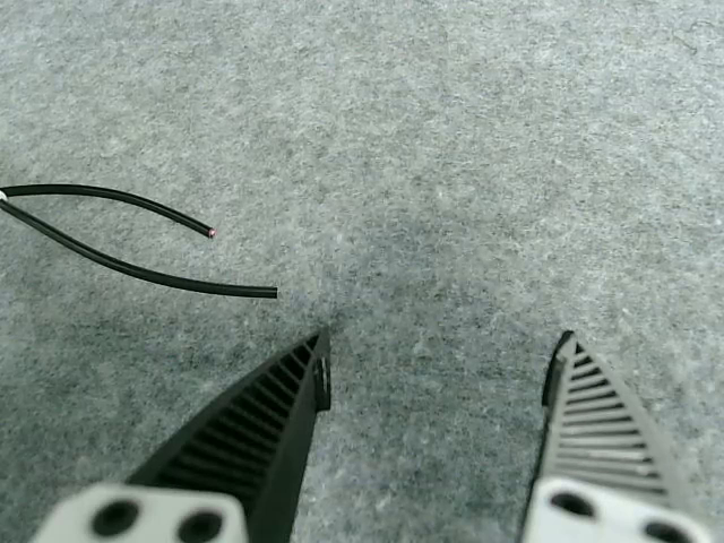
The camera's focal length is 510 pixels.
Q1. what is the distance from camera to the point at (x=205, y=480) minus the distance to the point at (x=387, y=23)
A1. -21.2 cm.

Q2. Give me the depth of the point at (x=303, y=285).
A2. 21.8 cm.

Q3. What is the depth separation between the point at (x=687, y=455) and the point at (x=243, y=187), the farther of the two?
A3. 5.5 cm.

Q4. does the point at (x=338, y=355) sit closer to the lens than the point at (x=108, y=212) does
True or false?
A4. True.

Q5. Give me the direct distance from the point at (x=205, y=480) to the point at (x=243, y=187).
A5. 17.9 cm.

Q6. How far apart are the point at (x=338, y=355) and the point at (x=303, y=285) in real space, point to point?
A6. 3.5 cm.

